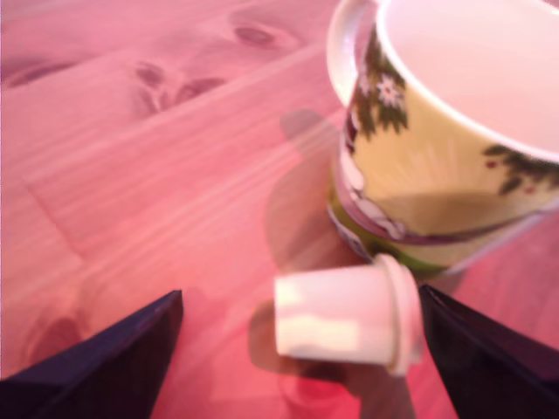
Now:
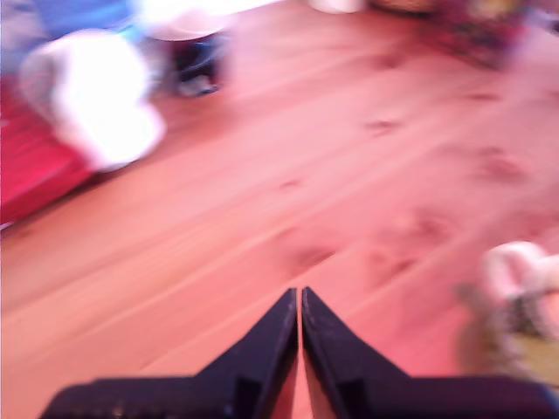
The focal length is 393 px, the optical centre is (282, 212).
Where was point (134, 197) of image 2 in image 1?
out of view
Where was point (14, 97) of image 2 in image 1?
out of view
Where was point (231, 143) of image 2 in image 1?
out of view
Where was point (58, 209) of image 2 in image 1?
out of view
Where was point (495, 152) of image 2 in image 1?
out of view
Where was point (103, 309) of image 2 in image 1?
out of view
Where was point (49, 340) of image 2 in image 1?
out of view
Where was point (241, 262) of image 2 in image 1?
out of view
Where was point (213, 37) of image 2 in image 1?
out of view
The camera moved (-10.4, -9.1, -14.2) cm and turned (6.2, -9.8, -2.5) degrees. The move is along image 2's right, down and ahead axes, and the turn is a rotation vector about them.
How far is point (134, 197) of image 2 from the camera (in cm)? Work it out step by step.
Match in image 1: out of view, so can't triangulate
Estimated depth ≈ 38.1 cm
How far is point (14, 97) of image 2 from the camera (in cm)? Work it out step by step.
Match in image 1: out of view, so can't triangulate
Estimated depth ≈ 38.0 cm
